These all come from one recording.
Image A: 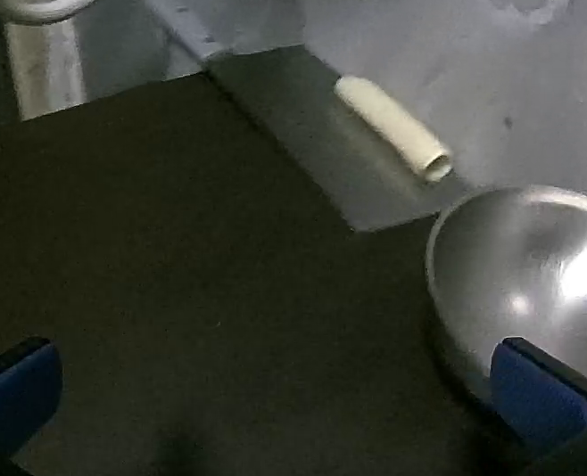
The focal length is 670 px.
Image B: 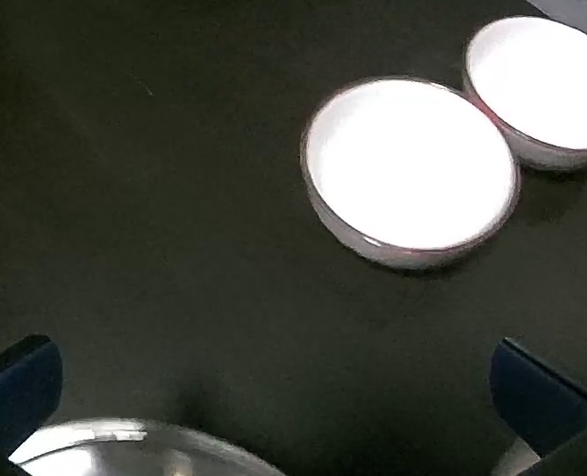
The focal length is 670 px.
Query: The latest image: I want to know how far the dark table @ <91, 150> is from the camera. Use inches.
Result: ~12.0 inches
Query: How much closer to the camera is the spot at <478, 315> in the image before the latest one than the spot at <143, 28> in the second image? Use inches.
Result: 3.2 inches
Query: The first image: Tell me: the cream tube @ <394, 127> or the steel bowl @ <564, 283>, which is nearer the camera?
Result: the steel bowl
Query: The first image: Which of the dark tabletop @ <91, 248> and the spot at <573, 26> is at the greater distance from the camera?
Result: the dark tabletop @ <91, 248>
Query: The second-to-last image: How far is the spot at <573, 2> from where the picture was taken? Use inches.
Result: ~10.2 inches
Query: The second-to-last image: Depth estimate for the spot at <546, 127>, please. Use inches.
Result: ~11.8 inches
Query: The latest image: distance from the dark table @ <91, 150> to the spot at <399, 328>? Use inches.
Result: ~6.5 inches
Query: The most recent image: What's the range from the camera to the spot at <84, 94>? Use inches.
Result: ~12.7 inches
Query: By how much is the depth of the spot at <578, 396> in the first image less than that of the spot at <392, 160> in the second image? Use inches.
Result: 5.9 inches
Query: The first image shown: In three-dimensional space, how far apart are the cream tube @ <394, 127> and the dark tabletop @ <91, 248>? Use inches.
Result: ~7.0 inches
